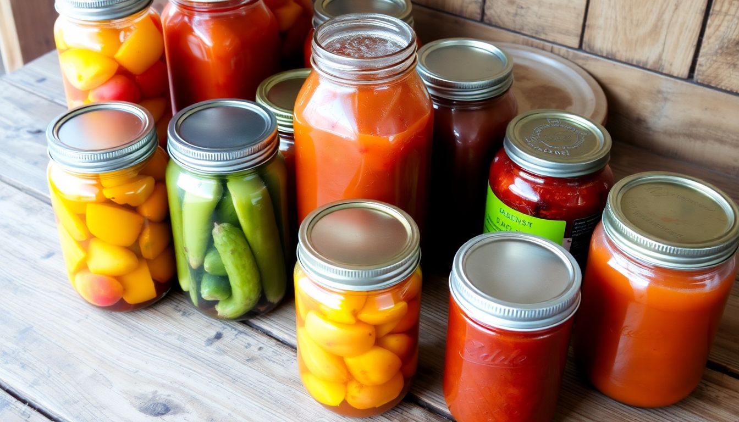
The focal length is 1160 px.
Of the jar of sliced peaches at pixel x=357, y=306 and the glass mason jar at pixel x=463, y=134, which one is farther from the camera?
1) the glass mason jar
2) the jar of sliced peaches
1) the glass mason jar

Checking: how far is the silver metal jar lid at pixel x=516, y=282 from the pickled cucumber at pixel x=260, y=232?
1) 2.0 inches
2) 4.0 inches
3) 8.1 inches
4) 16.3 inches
3) 8.1 inches

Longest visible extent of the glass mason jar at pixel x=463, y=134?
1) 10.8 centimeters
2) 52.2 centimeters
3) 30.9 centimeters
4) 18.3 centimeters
4) 18.3 centimeters

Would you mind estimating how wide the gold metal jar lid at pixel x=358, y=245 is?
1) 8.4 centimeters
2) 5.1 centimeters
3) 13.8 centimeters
1) 8.4 centimeters

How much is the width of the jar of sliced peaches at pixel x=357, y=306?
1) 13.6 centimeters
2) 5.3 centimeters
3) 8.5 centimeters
3) 8.5 centimeters

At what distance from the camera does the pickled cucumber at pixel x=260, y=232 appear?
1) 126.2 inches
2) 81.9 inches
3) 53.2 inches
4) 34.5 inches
4) 34.5 inches

